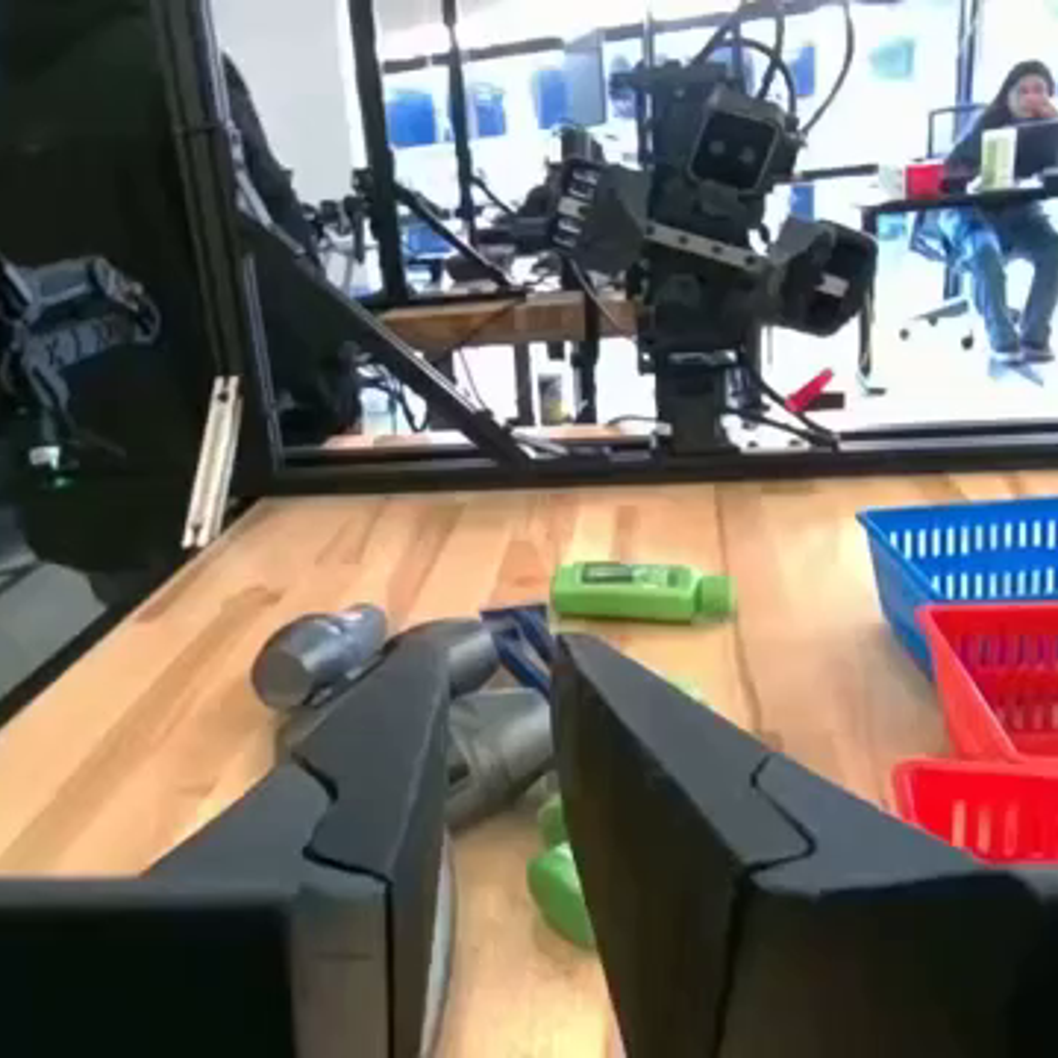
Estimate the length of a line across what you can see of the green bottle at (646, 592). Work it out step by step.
True span ~ 9.7 cm
Edges: (553, 588), (732, 596)
Span in the image = sqrt((732 - 553)**2 + (596 - 588)**2) = 179 px
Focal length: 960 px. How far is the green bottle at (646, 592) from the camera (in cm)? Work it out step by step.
Depth = focal length * true span / span in the image = 960 * 9.7 / 179 = 52.0 cm
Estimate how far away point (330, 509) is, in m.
0.78
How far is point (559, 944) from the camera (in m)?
0.32
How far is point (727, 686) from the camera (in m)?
0.46
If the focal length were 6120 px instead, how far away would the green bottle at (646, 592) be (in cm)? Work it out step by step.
Depth = focal length * true span / span in the image = 6120 * 9.7 / 179 = 331.6 cm
